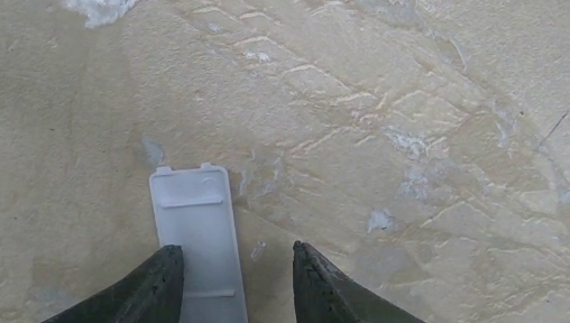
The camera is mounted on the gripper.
how far away is point (273, 100) from the camera in this shot
Write numbers in words.
fifteen centimetres

How far are point (395, 146) and point (447, 310) from each other? Write numbers in words.
six centimetres

Point (273, 100) from point (424, 314), distance? Write numbers in words.
nine centimetres

Point (14, 132) or point (395, 146), farther from camera?
point (395, 146)

What distance separates point (430, 164) from the camera? Write numbers in words.
sixteen centimetres

Along the viewing direction, how far away is point (420, 239)? Write numbers in words.
seventeen centimetres

